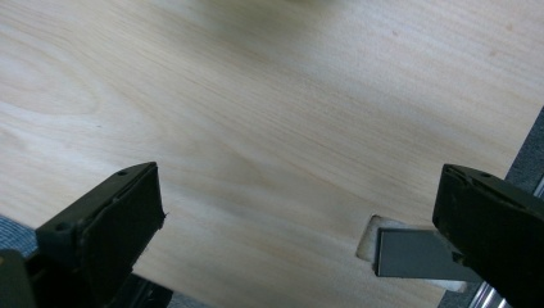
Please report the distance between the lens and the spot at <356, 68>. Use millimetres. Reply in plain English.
From the viewpoint of this photo, the spot at <356, 68> is 109 mm away.

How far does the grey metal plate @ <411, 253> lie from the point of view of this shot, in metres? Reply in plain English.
The range from the camera to the grey metal plate @ <411, 253> is 0.112 m.

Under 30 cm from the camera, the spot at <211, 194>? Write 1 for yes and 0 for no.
1

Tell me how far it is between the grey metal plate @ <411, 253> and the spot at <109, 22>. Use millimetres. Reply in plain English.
The grey metal plate @ <411, 253> and the spot at <109, 22> sit about 154 mm from each other.

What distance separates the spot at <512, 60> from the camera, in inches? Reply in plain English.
From where the picture was taken, the spot at <512, 60> is about 4.2 in away.

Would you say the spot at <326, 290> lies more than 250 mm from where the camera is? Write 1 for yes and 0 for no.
0

